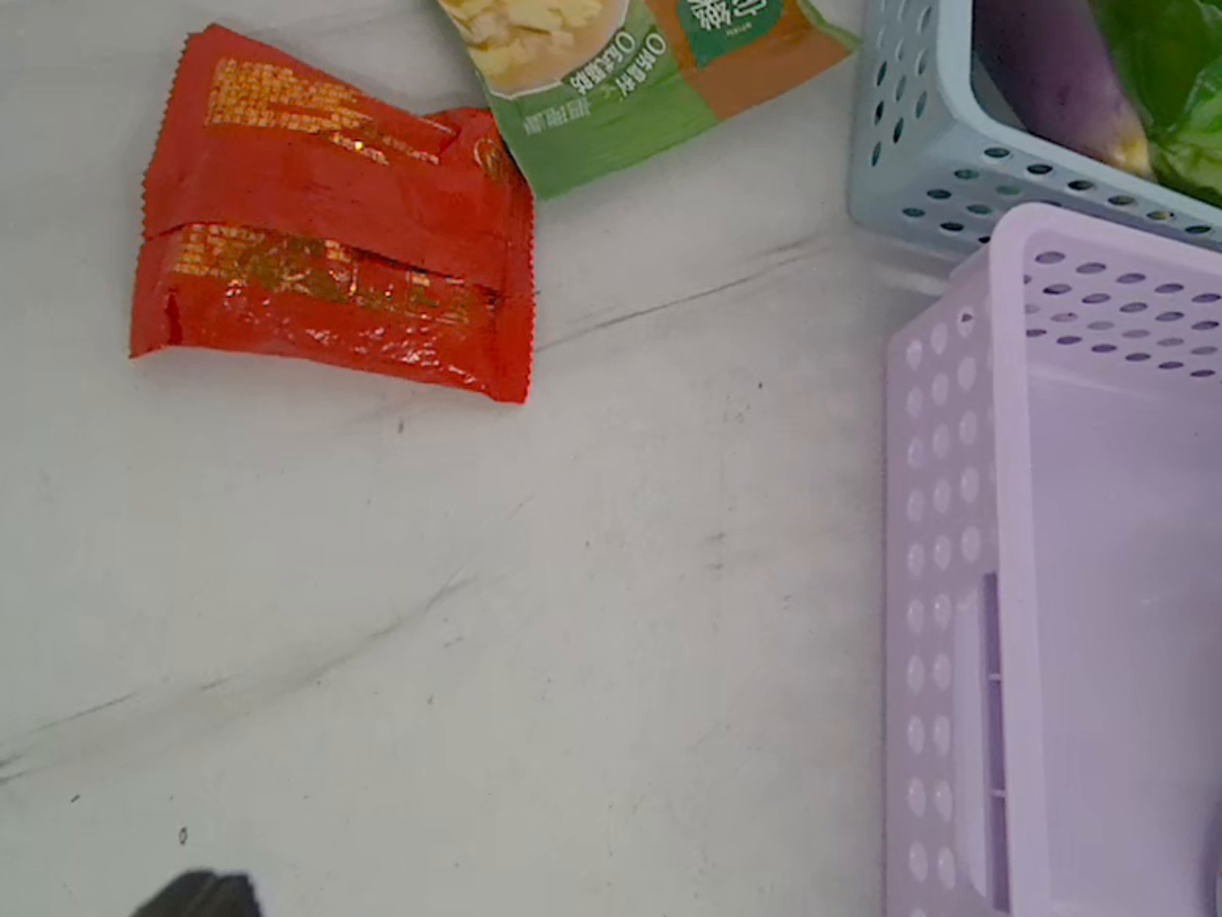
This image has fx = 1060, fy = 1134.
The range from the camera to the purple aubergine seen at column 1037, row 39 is 34.5 centimeters.
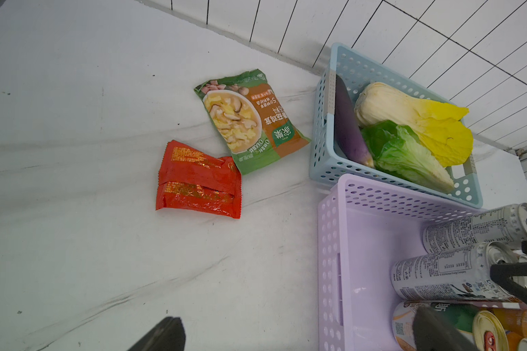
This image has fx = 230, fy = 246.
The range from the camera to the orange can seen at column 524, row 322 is 28.6 centimeters.
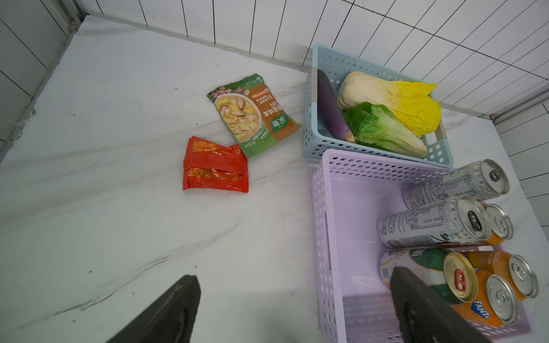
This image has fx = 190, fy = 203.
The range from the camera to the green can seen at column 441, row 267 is 24.0 centimeters.
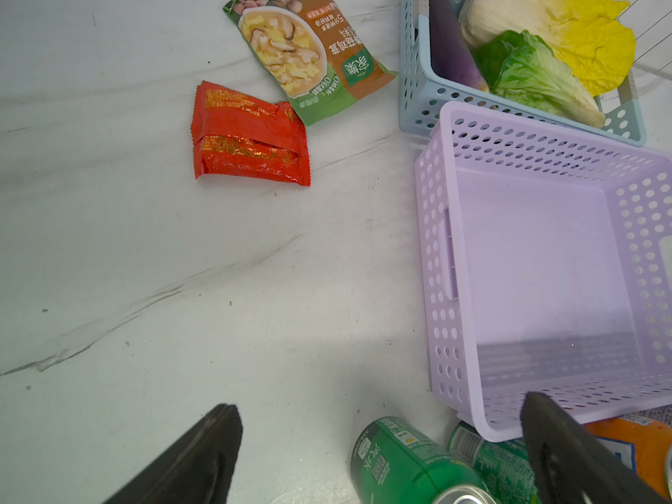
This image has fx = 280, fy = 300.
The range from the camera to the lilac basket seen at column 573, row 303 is 35.4 centimeters.
